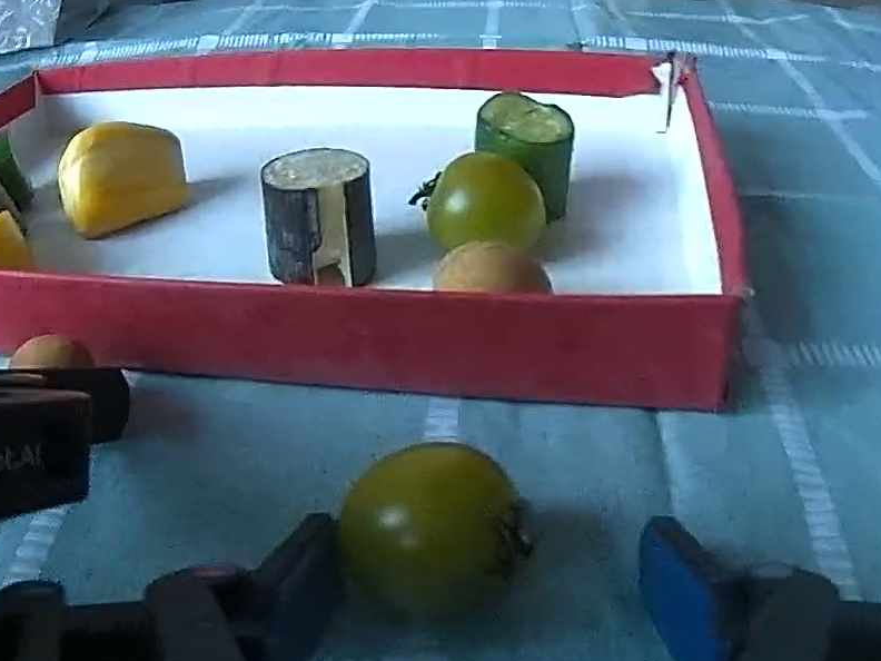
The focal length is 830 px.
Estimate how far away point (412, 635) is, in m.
0.15
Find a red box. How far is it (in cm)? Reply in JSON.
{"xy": [652, 344], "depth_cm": 19.2}
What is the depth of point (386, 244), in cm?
27.3
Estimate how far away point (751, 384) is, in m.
0.21
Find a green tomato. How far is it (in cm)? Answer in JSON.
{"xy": [429, 525], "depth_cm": 12.7}
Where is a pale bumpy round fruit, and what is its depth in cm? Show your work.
Pixel: (478, 264)
Opposite edges: (436, 266), (543, 268)
Size in pixels = sqrt((543 - 436)^2 + (268 - 266)^2) = 107 px
Real size: about 2.8 cm
Depth = focal length * real size / size in pixels = 830 * 2.8 / 107 = 21.7 cm
